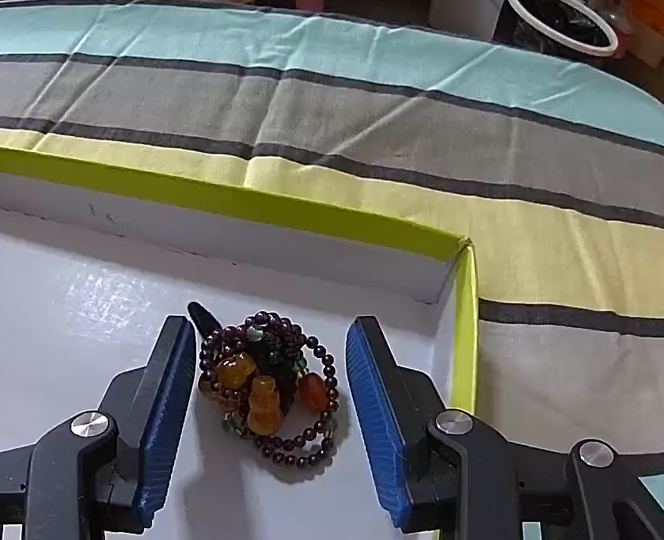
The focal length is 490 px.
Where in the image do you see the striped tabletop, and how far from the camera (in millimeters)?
(350, 122), 198 millimeters

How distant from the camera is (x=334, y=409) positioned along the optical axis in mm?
129

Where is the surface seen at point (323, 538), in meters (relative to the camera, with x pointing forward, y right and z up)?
(0.115, 0.000, -0.071)

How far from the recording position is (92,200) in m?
0.144

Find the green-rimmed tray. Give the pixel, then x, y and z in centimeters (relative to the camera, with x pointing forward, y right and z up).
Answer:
[129, 173], at (13.5, -6.1, 2.8)

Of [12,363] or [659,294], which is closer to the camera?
[12,363]

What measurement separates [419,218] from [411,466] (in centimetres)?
11.2

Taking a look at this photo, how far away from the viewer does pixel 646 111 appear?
0.226 meters

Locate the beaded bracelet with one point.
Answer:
(271,383)

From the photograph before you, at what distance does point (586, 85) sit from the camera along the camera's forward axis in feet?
0.741

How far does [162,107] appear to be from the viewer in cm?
19.5

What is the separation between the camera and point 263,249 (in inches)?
5.77

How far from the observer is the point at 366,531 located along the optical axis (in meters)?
0.117

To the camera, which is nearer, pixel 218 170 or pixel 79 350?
pixel 79 350

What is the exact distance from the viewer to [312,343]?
5.11 inches

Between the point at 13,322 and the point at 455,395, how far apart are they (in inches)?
5.32

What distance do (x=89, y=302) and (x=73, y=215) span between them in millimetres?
32

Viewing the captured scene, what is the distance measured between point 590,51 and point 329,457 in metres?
0.886

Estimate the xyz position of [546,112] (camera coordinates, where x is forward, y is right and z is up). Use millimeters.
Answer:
(213, 107, 72)

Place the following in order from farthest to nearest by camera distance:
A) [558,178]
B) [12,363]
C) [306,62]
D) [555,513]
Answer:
1. [306,62]
2. [558,178]
3. [12,363]
4. [555,513]
